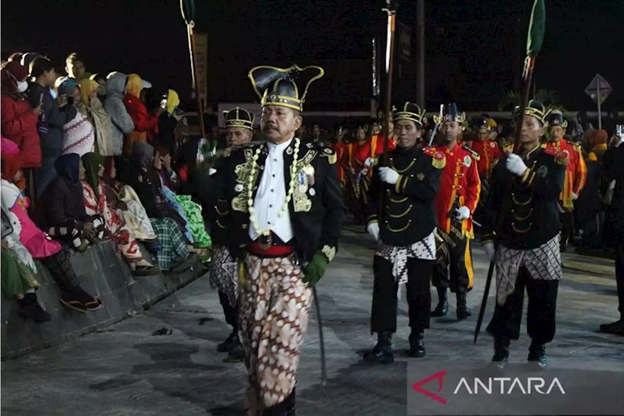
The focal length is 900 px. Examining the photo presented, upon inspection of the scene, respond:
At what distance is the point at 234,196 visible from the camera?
18.0ft

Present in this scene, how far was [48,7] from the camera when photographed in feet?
81.6

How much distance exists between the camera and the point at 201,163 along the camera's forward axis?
576 centimetres

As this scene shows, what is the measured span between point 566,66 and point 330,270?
20765 mm

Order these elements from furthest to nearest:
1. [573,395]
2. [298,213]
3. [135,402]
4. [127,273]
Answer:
[127,273] > [135,402] > [298,213] > [573,395]

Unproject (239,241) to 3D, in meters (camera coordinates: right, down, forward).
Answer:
(-0.44, 0.21, 5.46)

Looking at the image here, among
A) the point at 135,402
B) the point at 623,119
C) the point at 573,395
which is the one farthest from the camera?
the point at 623,119

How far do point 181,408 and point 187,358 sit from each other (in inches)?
59.7

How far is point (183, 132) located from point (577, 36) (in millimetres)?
21308

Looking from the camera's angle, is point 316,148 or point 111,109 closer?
point 316,148

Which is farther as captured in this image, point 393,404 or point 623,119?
point 623,119

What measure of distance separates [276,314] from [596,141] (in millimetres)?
10837

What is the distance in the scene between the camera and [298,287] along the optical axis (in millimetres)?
5324

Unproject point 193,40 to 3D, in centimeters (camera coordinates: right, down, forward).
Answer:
(-83, -118, 633)

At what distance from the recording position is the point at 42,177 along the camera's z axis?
9.00 m

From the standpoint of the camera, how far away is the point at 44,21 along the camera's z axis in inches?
976

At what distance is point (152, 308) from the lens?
995cm

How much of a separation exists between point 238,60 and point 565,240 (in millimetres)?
19879

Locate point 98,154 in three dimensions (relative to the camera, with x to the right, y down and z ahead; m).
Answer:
(-2.22, -0.55, 9.33)

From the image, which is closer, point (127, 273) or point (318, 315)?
point (318, 315)

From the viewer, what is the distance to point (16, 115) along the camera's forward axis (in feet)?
28.0

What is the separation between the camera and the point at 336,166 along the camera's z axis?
5609 mm

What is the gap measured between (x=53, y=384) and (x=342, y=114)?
23.1 m
